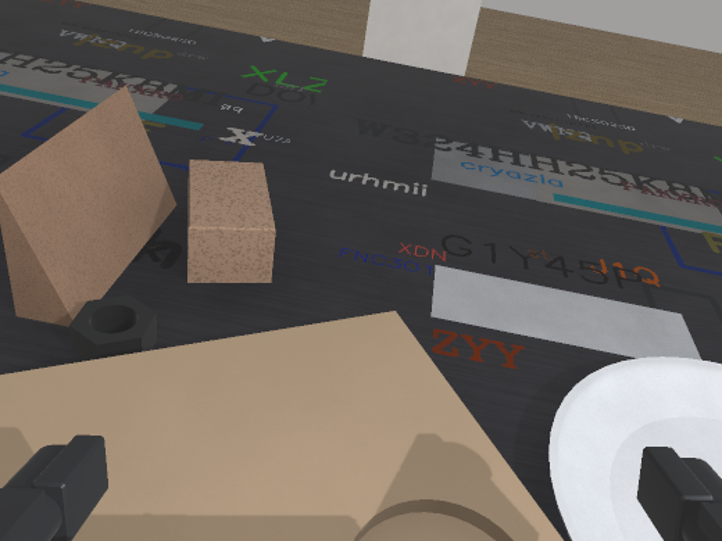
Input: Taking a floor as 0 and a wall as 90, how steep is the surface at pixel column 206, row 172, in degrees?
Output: 0°
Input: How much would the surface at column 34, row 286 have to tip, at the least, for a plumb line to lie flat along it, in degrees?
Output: 0°
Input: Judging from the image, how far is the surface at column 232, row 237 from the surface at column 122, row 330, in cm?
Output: 6 centimeters
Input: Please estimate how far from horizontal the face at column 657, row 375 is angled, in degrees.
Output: 31°
